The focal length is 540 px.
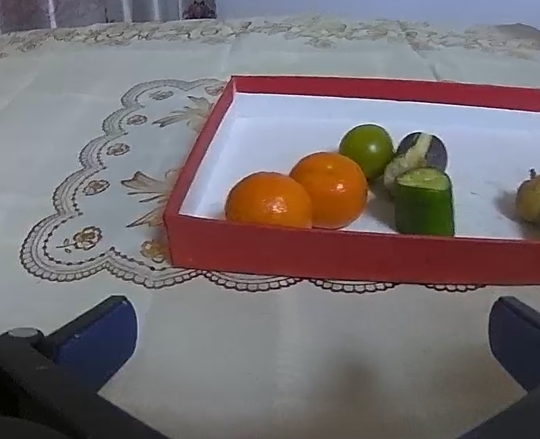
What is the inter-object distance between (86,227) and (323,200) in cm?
14.0

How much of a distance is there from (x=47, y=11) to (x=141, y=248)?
2.796ft

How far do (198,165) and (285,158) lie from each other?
0.073m

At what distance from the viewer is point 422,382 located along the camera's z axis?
214mm

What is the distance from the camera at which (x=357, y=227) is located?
0.299 metres

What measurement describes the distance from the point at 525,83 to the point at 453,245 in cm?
35.0

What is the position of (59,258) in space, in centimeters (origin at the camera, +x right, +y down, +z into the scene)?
(-11.8, 2.3, 28.4)

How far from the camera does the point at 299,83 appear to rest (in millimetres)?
404

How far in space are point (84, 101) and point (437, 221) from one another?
33.9 centimetres

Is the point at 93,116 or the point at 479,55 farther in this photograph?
the point at 479,55

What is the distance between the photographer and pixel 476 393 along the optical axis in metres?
0.206

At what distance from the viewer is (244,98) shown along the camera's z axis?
0.412 metres

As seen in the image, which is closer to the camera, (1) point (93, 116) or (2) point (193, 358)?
(2) point (193, 358)

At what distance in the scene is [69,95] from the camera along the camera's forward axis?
0.477 m

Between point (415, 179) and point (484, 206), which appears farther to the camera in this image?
point (484, 206)

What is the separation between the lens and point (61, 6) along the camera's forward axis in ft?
3.138

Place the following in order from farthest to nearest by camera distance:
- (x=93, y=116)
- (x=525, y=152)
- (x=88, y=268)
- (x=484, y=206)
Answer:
(x=93, y=116) → (x=525, y=152) → (x=484, y=206) → (x=88, y=268)

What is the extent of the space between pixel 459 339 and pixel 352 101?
0.228 m

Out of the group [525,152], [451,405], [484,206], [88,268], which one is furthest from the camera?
[525,152]

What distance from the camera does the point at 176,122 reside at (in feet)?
1.383

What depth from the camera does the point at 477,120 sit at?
0.396 meters

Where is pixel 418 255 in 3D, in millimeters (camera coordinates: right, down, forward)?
(70, 18, 248)

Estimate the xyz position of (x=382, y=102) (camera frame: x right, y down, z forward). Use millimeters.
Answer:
(87, -90, 401)
